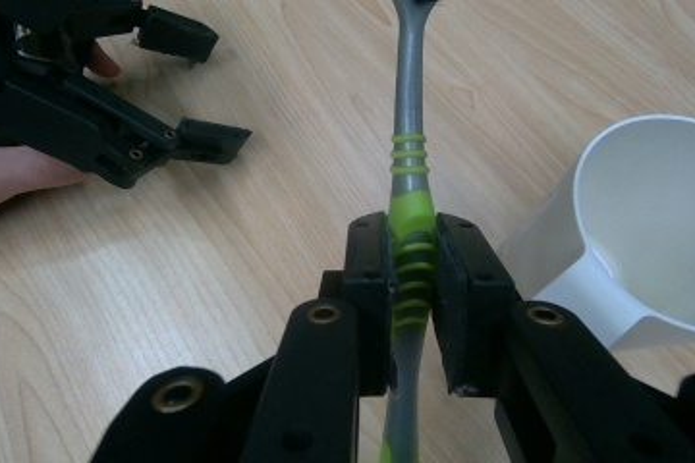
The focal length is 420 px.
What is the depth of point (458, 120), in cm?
25.7
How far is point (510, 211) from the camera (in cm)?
23.6
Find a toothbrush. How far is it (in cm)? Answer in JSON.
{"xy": [408, 145], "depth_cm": 10.0}
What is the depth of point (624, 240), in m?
0.200
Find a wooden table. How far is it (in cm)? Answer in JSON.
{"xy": [251, 253], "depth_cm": 22.4}
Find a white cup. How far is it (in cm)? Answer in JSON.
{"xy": [680, 240], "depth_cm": 17.5}
